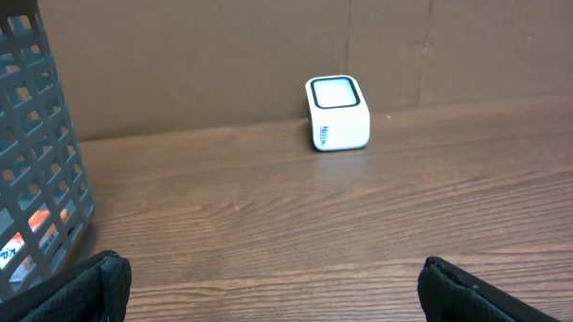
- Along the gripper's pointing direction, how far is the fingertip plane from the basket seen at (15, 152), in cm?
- 13.3 centimeters
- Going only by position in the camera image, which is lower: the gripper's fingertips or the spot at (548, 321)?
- The spot at (548, 321)
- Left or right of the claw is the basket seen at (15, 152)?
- Left
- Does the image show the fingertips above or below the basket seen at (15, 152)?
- Below
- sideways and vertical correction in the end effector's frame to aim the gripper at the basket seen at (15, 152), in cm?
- Left: 18.8 centimeters, down: 2.0 centimeters
